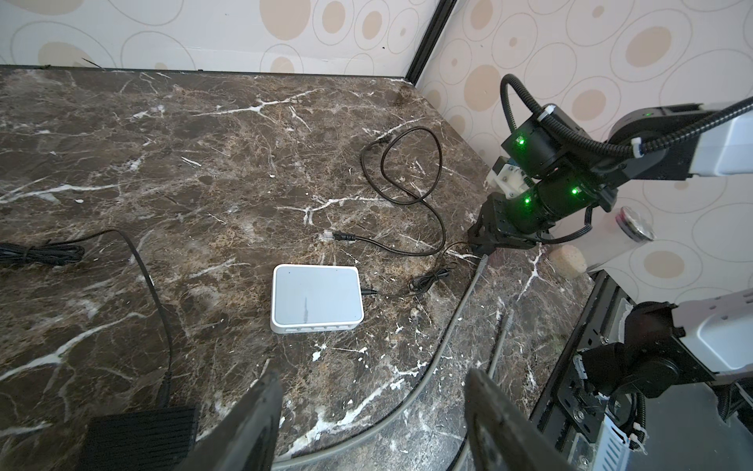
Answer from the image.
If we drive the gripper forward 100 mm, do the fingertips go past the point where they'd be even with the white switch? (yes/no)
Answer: no
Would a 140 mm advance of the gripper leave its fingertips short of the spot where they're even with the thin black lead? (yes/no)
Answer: yes
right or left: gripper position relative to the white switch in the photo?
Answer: right
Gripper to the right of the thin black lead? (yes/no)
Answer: no
